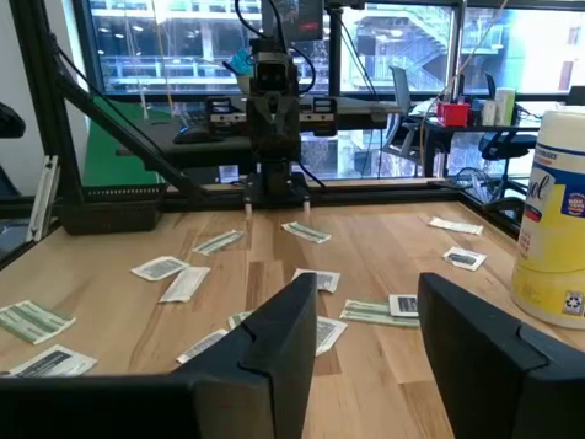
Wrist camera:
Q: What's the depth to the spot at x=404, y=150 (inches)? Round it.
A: That's 113in.
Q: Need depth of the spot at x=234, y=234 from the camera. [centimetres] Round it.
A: Close to 65cm.
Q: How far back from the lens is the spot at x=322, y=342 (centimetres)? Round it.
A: Close to 38cm.
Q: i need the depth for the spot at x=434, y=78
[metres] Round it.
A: I'd estimate 3.49m.
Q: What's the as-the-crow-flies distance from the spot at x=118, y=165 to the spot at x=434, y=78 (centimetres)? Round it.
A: 308cm or so.
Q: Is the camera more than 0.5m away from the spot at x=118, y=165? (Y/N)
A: Y
